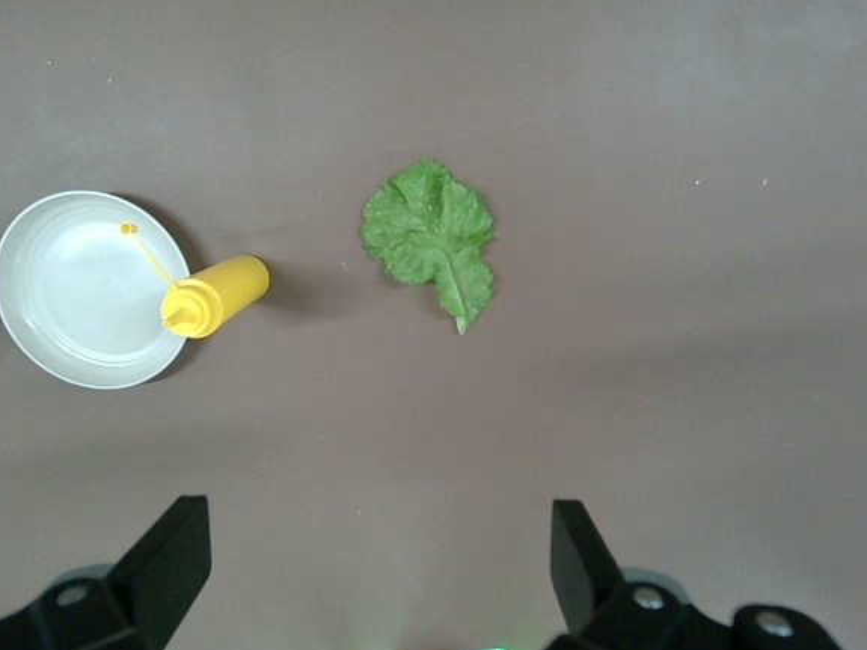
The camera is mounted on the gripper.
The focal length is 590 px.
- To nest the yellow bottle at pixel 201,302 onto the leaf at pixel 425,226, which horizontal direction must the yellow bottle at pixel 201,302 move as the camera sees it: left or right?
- Right.
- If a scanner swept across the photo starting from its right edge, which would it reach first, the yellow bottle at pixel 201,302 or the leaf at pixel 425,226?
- The leaf.
